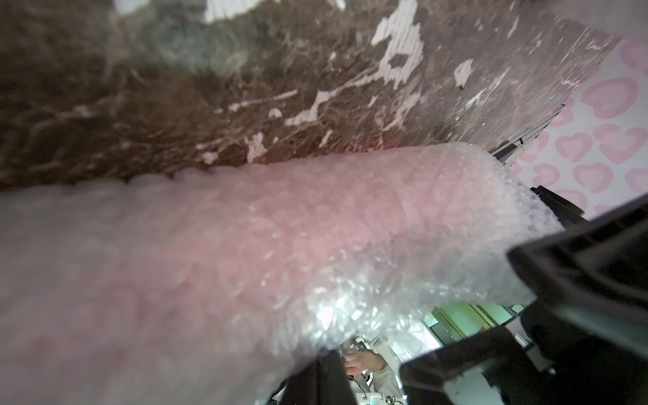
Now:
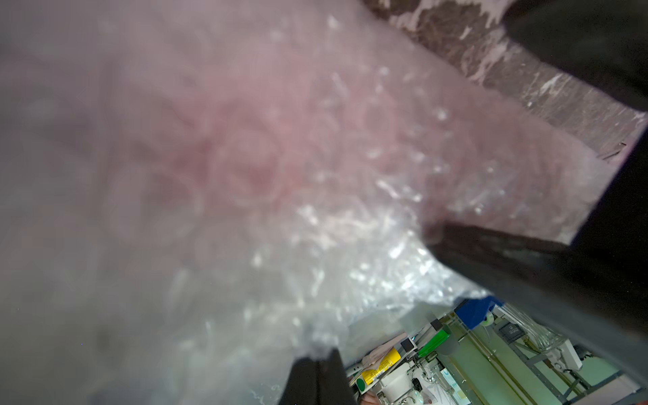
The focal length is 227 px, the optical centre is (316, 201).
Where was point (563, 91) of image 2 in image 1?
[490, 98]
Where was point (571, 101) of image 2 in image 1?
[500, 101]
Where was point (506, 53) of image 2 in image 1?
[421, 97]
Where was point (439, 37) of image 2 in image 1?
[345, 113]
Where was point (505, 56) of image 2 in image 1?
[421, 100]
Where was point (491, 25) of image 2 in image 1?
[399, 85]
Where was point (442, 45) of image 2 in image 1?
[349, 117]
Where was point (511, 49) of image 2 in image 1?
[426, 93]
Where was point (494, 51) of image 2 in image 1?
[408, 100]
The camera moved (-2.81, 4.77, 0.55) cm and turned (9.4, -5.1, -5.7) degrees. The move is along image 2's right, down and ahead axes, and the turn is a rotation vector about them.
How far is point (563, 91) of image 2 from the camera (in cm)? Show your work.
Match in image 1: (490, 98)
Lens distortion: small
Corrected for the turn = (490, 98) rotated by (-9.4, 5.1, 5.7) degrees = (522, 153)
Shift in y = 153 - 91 = 62 px
Pixels from centre = 153 - 201 = -48 px
Depth = (focal length * move down - pixels from centre * move ahead) / shift = (227 * 4.77 - (-48) * 0.55) / 62 = (1082.79 - (-26.4)) / 62 = 1109.19 / 62 = 17.9 cm
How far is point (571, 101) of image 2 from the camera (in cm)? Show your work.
Match in image 1: (500, 101)
Lens distortion: small
Corrected for the turn = (500, 101) rotated by (-9.4, 5.1, 5.7) degrees = (533, 156)
Shift in y = 156 - 101 = 55 px
Pixels from centre = 156 - 201 = -45 px
Depth = (focal length * move down - pixels from centre * move ahead) / shift = (227 * 4.77 - (-45) * 0.55) / 55 = (1082.79 - (-24.75)) / 55 = 1107.54 / 55 = 20.1 cm
